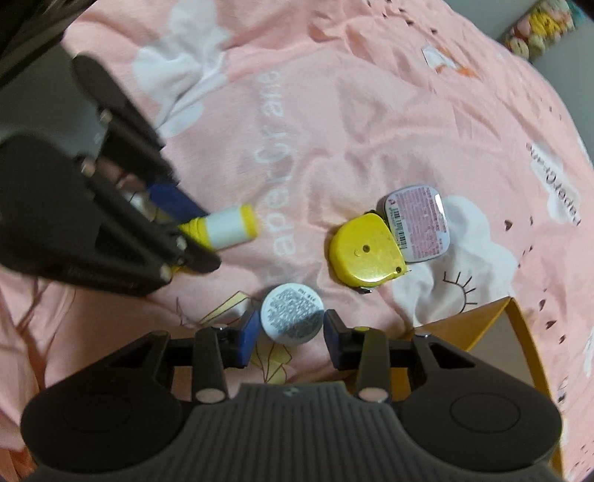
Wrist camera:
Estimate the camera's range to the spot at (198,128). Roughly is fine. 0.18 m
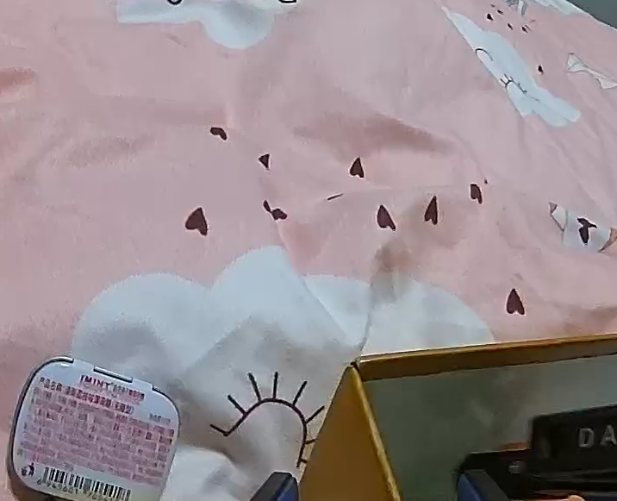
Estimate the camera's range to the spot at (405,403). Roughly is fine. 0.21 m
